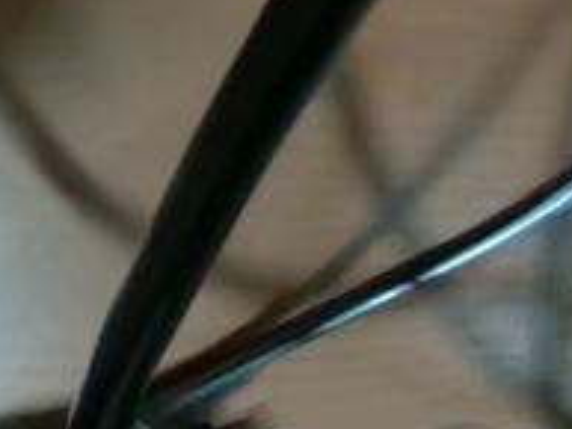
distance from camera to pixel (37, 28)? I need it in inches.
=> 4.4 in
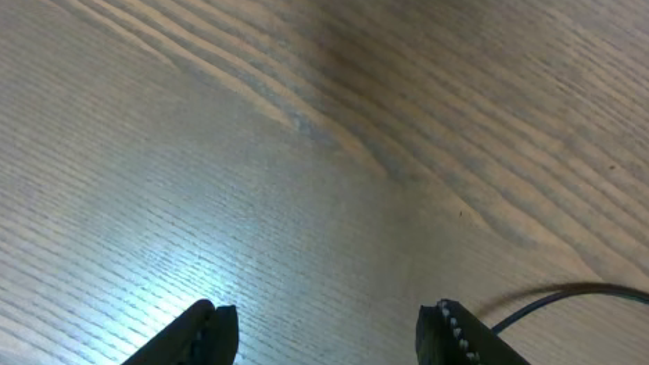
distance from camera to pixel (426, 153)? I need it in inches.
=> 10.7 in
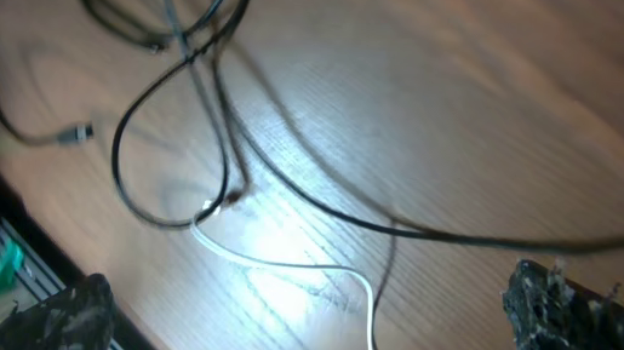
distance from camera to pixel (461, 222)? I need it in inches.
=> 10.2 in
